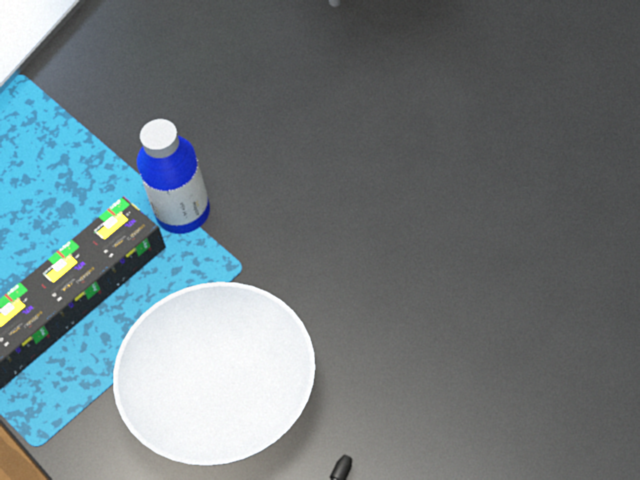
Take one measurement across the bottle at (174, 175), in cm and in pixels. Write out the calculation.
Physical size: about 4.8 cm
Opposite edges: (144, 184), (199, 168)
Apparent size = sqrt((199 - 144)^2 + (184 - 168)^2) = 57 px
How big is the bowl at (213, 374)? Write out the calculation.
Physical size: about 16.0 cm
Opposite edges: (114, 374), (313, 374)
Apparent size = 313 - 114 = 199 px
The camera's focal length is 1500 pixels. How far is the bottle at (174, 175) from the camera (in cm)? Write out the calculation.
Depth = focal length * physical size / apparent size = 1500 * 4.8 / 57 = 126.3 cm
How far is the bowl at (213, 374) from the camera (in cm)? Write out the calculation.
Depth = focal length * physical size / apparent size = 1500 * 16.0 / 199 = 120.6 cm
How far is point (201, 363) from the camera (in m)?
1.252
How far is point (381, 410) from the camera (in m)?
1.219
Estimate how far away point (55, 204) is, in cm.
135.3
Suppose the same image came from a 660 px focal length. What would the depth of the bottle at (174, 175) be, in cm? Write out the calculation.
Depth = focal length * physical size / apparent size = 660 * 4.8 / 57 = 55.6 cm
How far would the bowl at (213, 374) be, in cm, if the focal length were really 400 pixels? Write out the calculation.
Depth = focal length * physical size / apparent size = 400 * 16.0 / 199 = 32.2 cm
